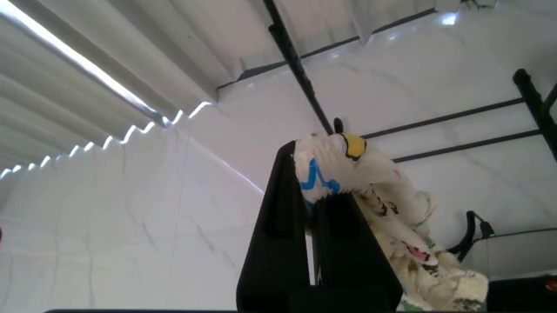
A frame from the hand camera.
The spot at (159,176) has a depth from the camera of 1684 mm.
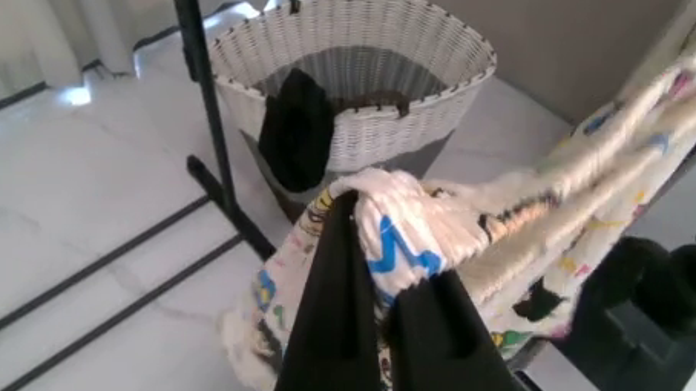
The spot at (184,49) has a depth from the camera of 797 mm.
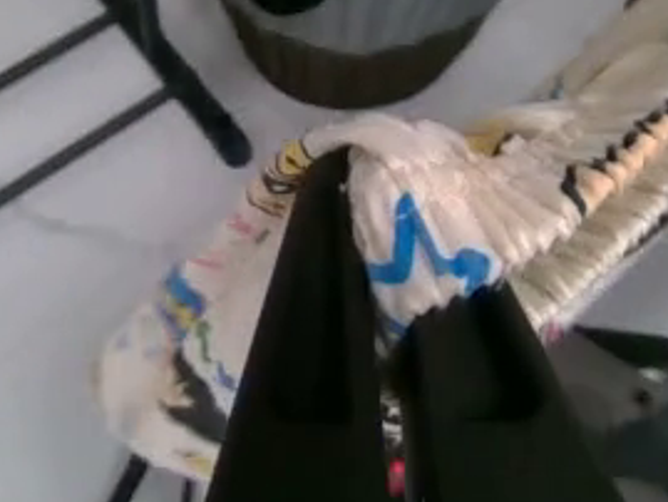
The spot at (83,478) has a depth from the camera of 888 mm.
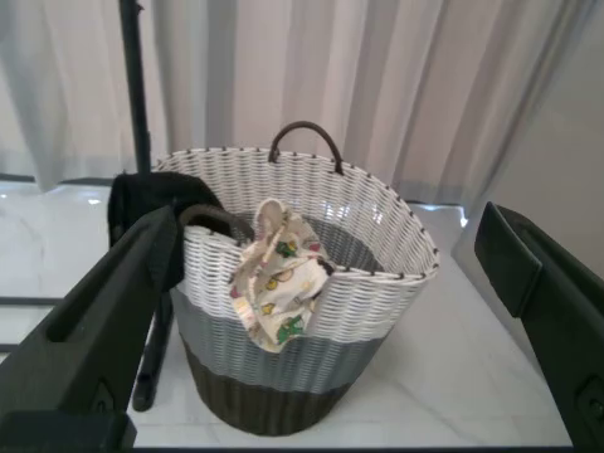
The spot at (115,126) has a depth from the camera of 1403 mm.
